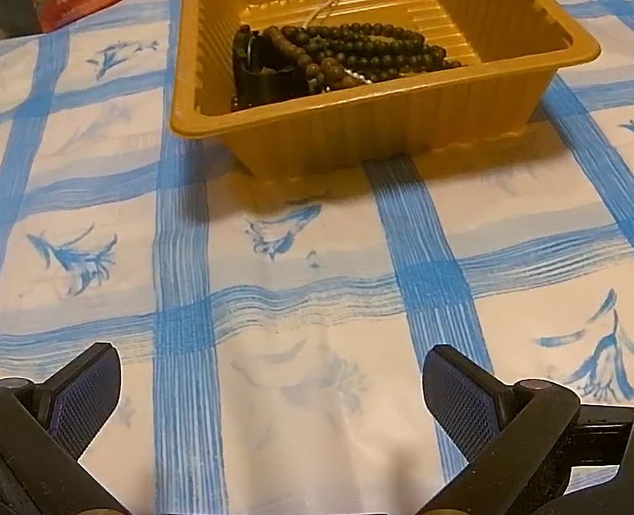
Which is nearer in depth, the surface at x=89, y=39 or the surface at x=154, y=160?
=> surface at x=154, y=160
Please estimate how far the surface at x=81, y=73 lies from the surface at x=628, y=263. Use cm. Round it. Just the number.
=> 40
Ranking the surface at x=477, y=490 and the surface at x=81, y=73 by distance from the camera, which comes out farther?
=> surface at x=81, y=73
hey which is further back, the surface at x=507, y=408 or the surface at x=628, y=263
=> surface at x=628, y=263
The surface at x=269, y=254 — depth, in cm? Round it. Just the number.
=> 28
